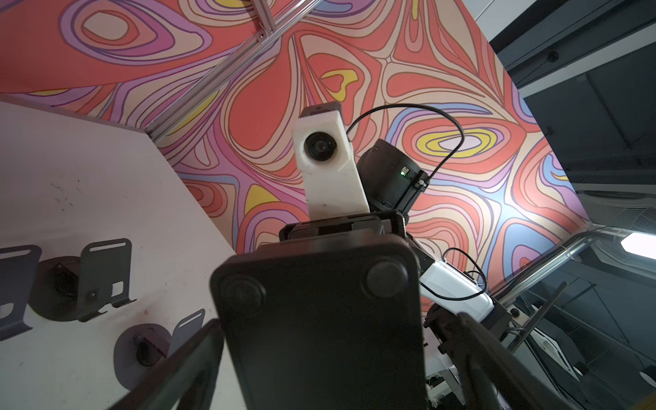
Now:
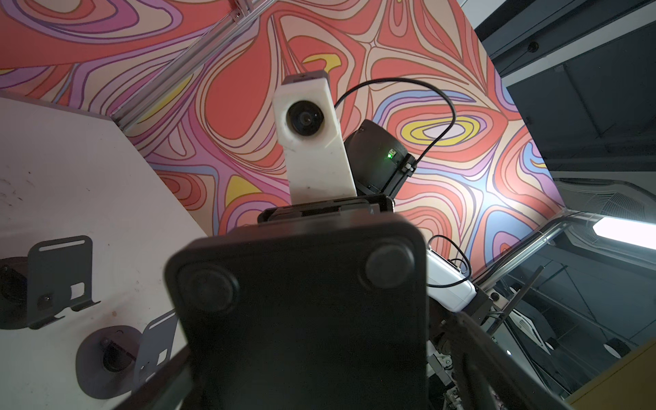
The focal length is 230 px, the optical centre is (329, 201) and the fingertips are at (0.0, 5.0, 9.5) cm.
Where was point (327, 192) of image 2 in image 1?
[342, 209]
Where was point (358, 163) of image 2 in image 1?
[372, 180]
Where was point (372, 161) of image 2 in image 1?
[385, 178]
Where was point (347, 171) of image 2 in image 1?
[360, 190]
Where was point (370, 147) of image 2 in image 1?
[383, 165]
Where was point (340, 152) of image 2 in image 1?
[353, 173]
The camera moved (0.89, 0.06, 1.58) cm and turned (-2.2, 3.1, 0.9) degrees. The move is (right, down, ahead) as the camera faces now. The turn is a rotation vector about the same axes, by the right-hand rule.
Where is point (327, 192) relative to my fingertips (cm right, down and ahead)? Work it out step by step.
In image 1: (342, 209)
Lens distortion: small
Without the rotation = (342, 209) rotated by (2.2, -3.1, -0.9) degrees = (330, 200)
Parallax in y = 200 - 192 = 8 px, too small to triangulate
Depth ≈ 17.5 cm
Right of the camera = (x - centre x) · depth / focal length = (327 - 329) · 17.5 / 230 = -0.2 cm
Down from the camera = (y - centre y) · depth / focal length = (192 - 201) · 17.5 / 230 = -0.7 cm
From the fingertips = (right, down, depth) - fingertips = (-0.2, -0.7, 17.5) - (0.0, 5.0, 9.5) = (-0.2, -5.7, 8.0) cm
Between the fingers? no
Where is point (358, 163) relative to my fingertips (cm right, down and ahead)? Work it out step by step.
In image 1: (372, 180)
Lens distortion: small
Without the rotation = (372, 180) rotated by (2.2, -3.1, -0.9) degrees = (359, 171)
Parallax in y = 171 - 163 = 8 px, too small to triangulate
Depth ≈ 23.6 cm
Right of the camera ≈ 3.0 cm
Down from the camera ≈ -3.6 cm
From the fingertips = (right, down, depth) - fingertips = (3.0, -3.6, 23.6) - (0.0, 5.0, 9.5) = (3.0, -8.6, 14.1) cm
Between the fingers? no
